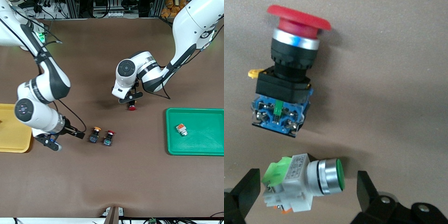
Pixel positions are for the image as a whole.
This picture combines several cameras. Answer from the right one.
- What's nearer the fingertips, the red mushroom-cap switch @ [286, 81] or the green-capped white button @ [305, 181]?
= green-capped white button
